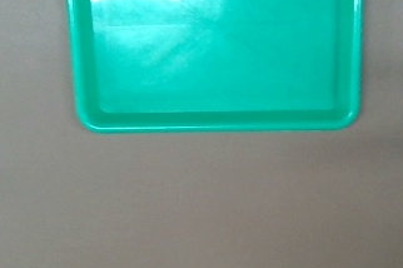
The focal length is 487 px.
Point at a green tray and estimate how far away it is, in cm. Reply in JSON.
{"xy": [215, 120], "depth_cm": 58.8}
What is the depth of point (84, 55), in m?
0.57
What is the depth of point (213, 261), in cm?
64.5
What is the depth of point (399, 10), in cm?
57.3
